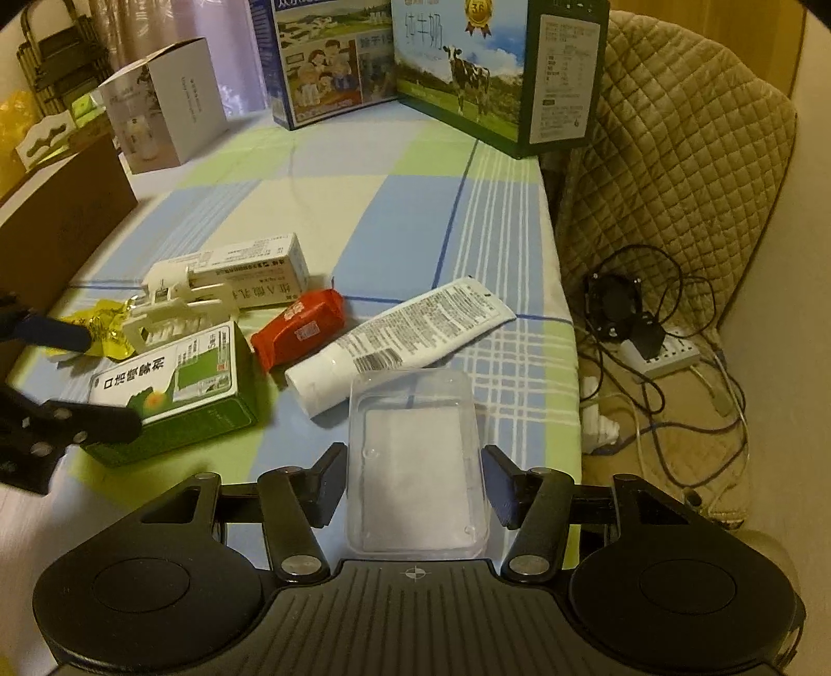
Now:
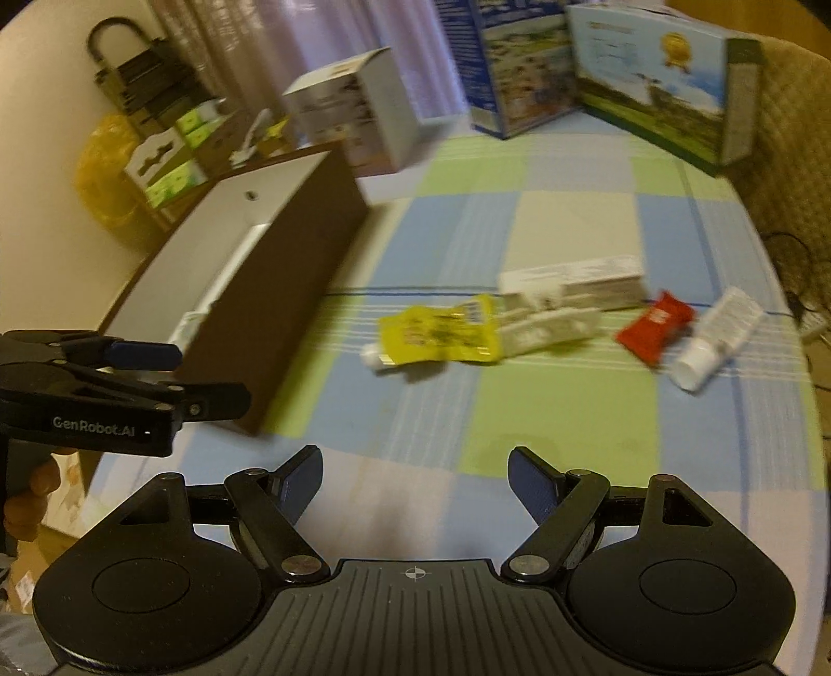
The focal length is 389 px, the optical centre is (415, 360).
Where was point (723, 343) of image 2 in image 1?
[389, 355]
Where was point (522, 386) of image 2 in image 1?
hidden
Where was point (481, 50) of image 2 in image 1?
[274, 33]
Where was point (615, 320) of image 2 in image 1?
[261, 318]
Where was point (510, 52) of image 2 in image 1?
[308, 34]
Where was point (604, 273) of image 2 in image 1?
[242, 258]
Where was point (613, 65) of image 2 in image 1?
[422, 43]
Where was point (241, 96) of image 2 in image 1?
hidden
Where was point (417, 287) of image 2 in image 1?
[120, 281]
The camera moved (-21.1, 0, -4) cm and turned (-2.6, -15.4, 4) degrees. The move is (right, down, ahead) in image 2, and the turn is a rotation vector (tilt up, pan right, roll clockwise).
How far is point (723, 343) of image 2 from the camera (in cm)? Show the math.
Same point in image 1: (389, 355)
Lens distortion: too large to triangulate
Depth by eye ≈ 24.5 cm
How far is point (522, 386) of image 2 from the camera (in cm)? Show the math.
Same point in image 1: hidden, so can't triangulate
Depth by eye ≈ 30.5 cm
